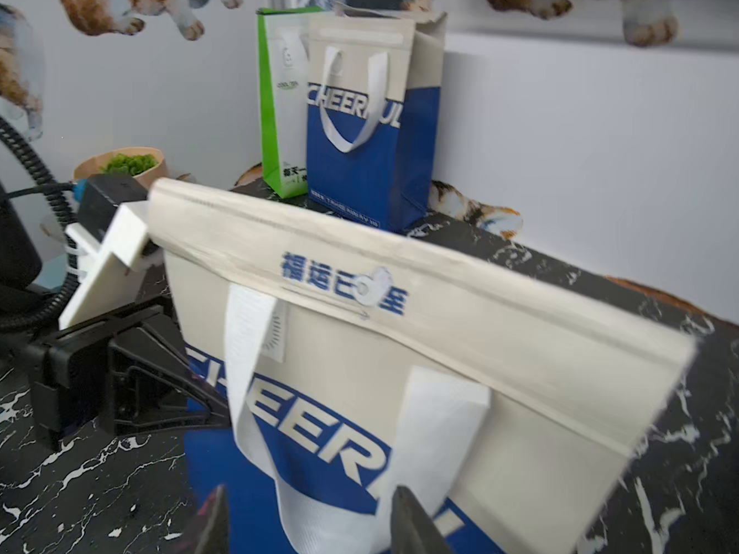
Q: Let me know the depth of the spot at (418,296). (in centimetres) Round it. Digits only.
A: 13
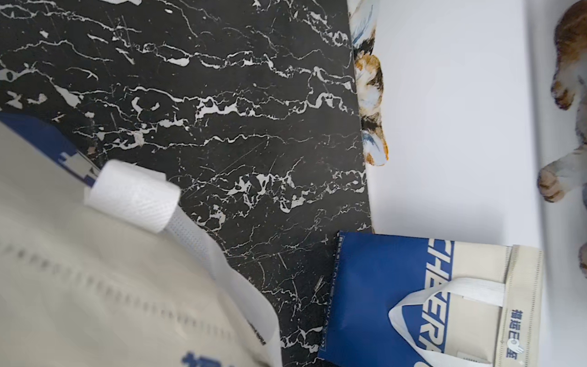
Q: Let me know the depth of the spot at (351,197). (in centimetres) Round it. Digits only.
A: 56
